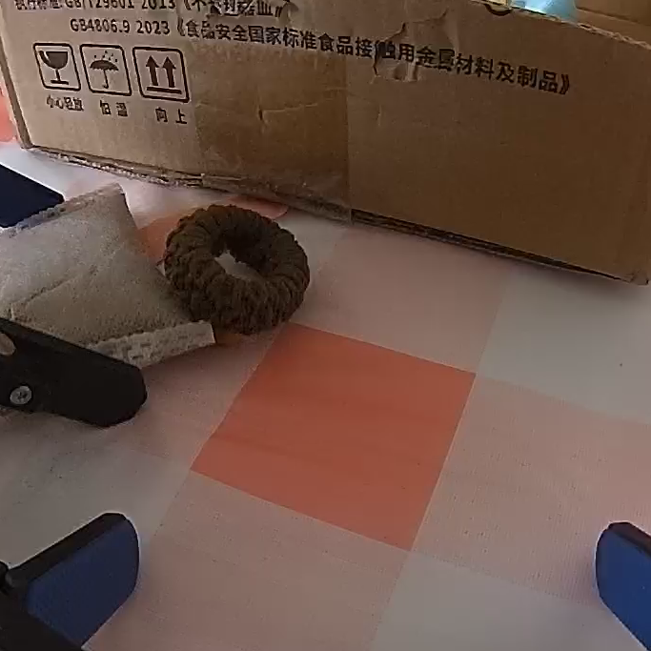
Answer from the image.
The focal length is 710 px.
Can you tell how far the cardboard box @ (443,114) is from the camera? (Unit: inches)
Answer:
7 inches
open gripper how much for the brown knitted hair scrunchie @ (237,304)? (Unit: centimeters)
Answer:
4 centimeters
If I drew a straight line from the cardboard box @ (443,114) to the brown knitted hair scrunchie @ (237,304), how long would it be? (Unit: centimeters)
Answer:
8 centimeters
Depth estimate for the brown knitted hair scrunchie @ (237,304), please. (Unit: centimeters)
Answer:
18 centimeters
